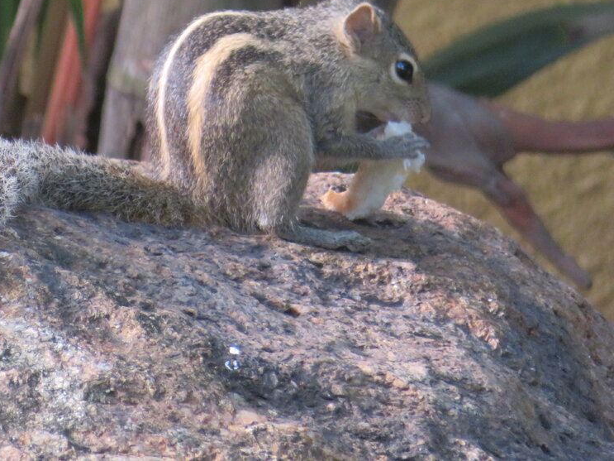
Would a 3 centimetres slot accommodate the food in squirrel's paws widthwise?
yes

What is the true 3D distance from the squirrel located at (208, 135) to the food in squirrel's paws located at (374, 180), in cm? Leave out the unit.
7.4

